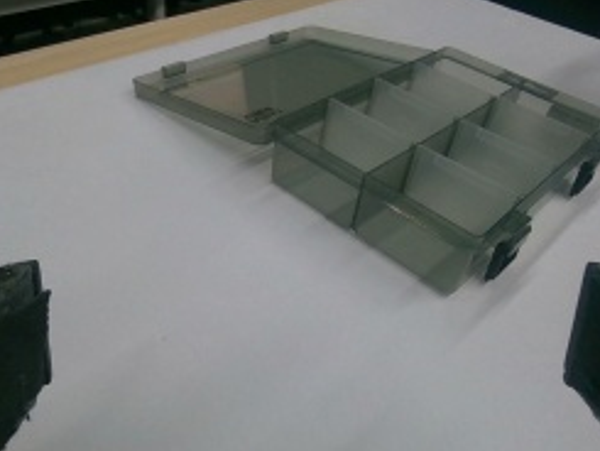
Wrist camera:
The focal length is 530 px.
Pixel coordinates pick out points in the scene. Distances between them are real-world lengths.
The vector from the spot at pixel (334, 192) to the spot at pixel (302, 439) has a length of 5 inches.
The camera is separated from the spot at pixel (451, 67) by 17 inches.
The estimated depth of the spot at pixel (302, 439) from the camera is 8 inches.
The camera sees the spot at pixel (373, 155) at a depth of 13 inches.
